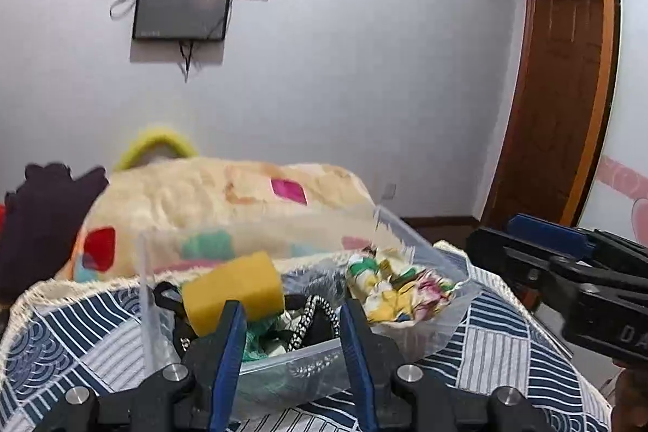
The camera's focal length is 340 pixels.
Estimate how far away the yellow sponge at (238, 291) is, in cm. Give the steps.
True span ≈ 6.4 cm
Endpoints: (184, 306), (281, 280)
Apparent span = √((281 − 184)² + (306 − 280)²) = 100 px
Distance = focal length × true span ÷ apparent span = 340 × 6.4 ÷ 100 = 21.8 cm
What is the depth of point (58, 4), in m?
0.94
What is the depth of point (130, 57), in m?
1.19
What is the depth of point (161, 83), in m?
1.30
